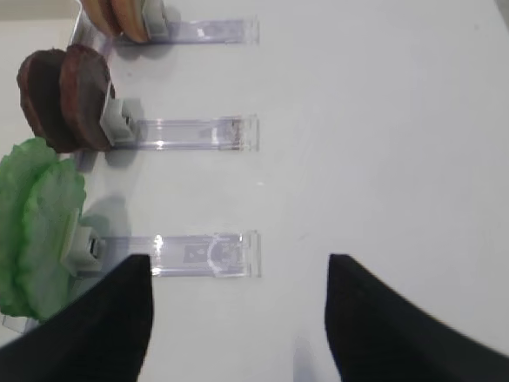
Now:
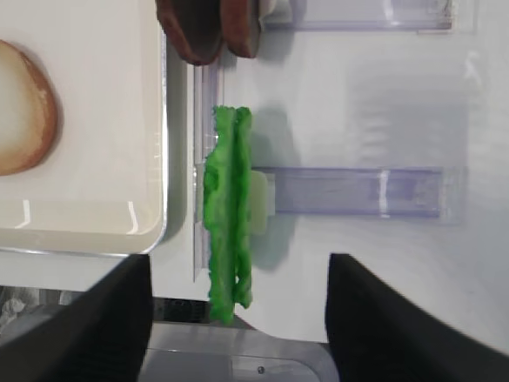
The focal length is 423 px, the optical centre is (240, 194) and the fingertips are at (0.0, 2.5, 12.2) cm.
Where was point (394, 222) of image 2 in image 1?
[206, 281]
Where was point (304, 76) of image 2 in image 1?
[141, 176]
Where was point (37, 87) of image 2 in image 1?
out of view
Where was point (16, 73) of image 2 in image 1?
out of view
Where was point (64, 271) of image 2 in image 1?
out of view
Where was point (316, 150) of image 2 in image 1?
[146, 226]
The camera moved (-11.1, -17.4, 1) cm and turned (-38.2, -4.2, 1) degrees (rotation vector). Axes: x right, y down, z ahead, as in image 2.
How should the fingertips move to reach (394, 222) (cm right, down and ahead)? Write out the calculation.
Same point in image 1: (206, 281)
Lens distortion: small
Corrected for the turn = (206, 281) rotated by (38.2, 4.2, -1) degrees = (236, -17)
Disparity in y = -17 - 222 = -239 px
Pixels from centre = -17 - 194 = -211 px
Depth = (focal length * move down - pixels from centre * move ahead) / disparity = (423 * (-17.4) - (-211) * 1) / (-239) = (-7360.2 - (-211)) / (-239) = -7149.2 / (-239) = 29.9 cm
Right of the camera = (x - centre x) * depth / focal length = (394 - 240) * 29.9 / 423 = 10.9 cm
Down from the camera = (y - centre y) * depth / focal length = (222 - 194) * 29.9 / 423 = 2.0 cm
From the fingertips = (right, down, depth) - fingertips = (10.9, 2.0, 29.9) - (0.0, 2.5, 12.2) = (10.9, -0.5, 17.7) cm
Between the fingers? no
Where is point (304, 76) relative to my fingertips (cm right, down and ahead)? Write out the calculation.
Same point in image 1: (141, 176)
Lens distortion: small
Corrected for the turn = (141, 176) rotated by (38.2, 4.2, -1) degrees = (146, -163)
Disparity in y = -163 - 76 = -239 px
Pixels from centre = -163 - 194 = -357 px
Depth = (focal length * move down - pixels from centre * move ahead) / disparity = (423 * (-17.4) - (-357) * 1) / (-239) = (-7360.2 - (-357)) / (-239) = -7003.2 / (-239) = 29.3 cm
Right of the camera = (x - centre x) * depth / focal length = (304 - 240) * 29.3 / 423 = 4.4 cm
Down from the camera = (y - centre y) * depth / focal length = (76 - 194) * 29.3 / 423 = -8.2 cm
From the fingertips = (right, down, depth) - fingertips = (4.4, -8.2, 29.3) - (0.0, 2.5, 12.2) = (4.4, -10.7, 17.1) cm
Between the fingers? no
